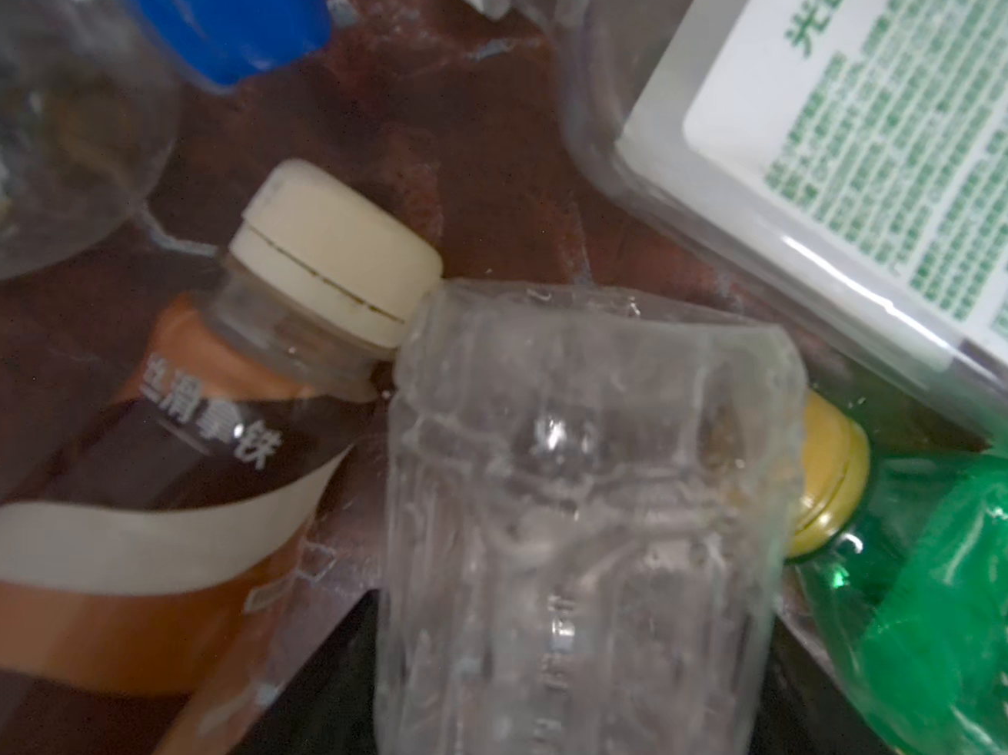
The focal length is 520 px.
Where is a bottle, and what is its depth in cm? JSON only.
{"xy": [61, 661], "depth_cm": 6.8}
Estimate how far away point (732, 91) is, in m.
0.068
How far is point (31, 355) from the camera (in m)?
0.107
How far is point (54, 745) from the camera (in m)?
0.068
